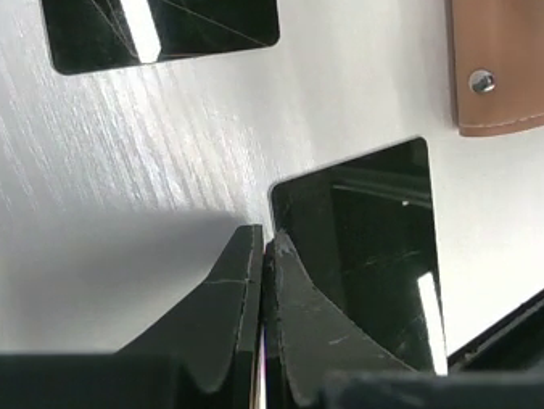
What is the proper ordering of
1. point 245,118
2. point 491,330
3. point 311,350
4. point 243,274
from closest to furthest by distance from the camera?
point 311,350
point 243,274
point 245,118
point 491,330

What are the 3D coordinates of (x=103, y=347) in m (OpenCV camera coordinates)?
(-0.037, 0.031, 0.138)

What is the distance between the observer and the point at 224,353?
3.12 inches

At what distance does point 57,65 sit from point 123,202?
31 millimetres

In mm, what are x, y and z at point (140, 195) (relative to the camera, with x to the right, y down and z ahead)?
(-28, -2, 136)

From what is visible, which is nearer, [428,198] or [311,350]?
[311,350]

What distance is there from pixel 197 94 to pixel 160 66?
0.010 meters

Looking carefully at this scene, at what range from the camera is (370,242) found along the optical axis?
175 mm

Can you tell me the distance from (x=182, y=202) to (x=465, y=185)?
0.308ft

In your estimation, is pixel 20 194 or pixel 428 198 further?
pixel 428 198

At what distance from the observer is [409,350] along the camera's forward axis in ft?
0.627

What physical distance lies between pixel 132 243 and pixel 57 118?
0.032 m

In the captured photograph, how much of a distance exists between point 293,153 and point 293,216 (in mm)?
16

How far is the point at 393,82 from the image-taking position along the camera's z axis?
6.64 inches

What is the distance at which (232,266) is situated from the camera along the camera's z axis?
0.117 meters

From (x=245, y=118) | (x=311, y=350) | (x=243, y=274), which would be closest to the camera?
(x=311, y=350)

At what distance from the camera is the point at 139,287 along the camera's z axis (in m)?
0.139

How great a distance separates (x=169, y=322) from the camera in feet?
0.299

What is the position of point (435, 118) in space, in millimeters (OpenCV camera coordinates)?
(47, -25, 180)

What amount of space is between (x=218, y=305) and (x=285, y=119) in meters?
0.066

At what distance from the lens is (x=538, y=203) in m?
0.213

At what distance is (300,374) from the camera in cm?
7.1

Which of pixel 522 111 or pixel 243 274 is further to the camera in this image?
pixel 522 111
